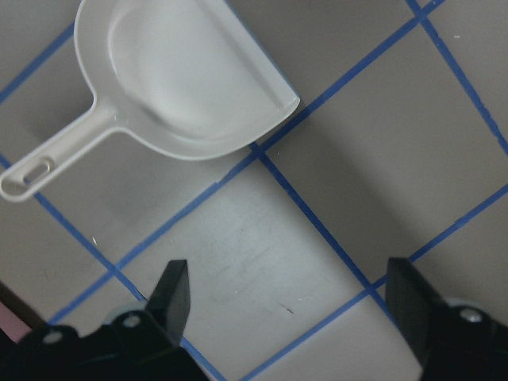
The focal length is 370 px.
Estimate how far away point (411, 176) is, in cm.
45.0
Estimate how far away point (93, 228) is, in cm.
43.8
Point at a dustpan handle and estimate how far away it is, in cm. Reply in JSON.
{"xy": [41, 166], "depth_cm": 42.7}
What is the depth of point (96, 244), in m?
0.44
